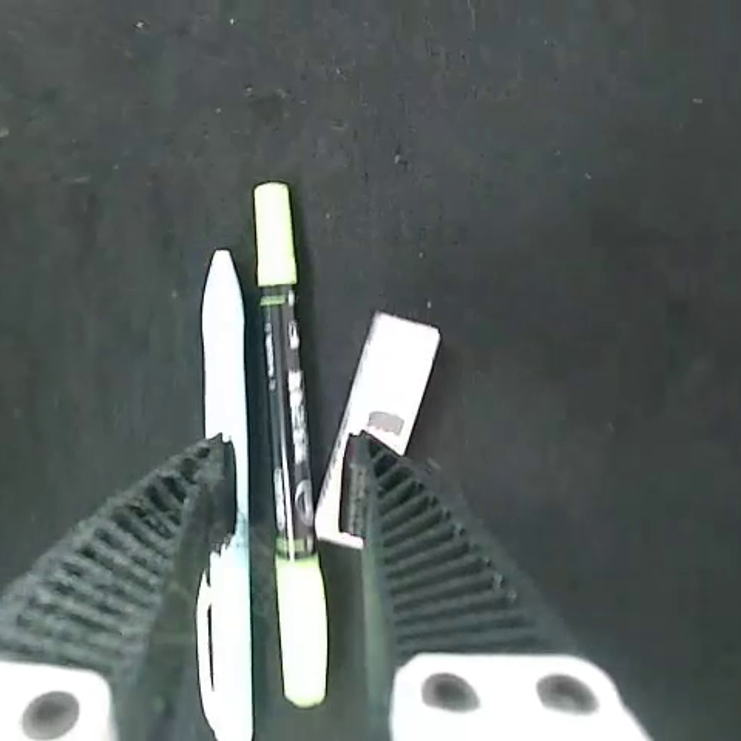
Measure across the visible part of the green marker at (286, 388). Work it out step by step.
Real span: about 14.4 cm
Edges: (272, 182), (308, 706)
Span in pixels = sqrt((308 - 272)^2 + (706 - 182)^2) = 525 px
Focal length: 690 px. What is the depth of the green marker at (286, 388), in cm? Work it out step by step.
Depth = focal length * real span / span in pixels = 690 * 14.4 / 525 = 18.9 cm
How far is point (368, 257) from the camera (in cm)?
19.6
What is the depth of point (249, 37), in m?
0.193
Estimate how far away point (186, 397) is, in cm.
19.8
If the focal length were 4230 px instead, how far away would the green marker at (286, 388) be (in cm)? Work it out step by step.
Depth = focal length * real span / span in pixels = 4230 * 14.4 / 525 = 116.0 cm
